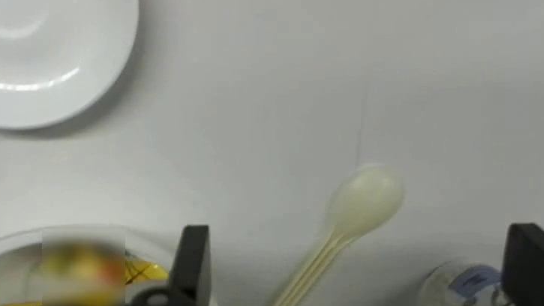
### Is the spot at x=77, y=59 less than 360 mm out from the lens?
yep

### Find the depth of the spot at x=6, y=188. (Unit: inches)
11.5 in.

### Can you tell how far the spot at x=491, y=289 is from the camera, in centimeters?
It's roughly 31.4 cm from the lens.

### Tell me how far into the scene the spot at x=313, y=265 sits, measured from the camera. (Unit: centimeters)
Depth: 33.9 cm.

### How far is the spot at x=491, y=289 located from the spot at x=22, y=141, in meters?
My estimate is 0.269 m.

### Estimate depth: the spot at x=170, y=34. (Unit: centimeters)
27.4 cm or so.

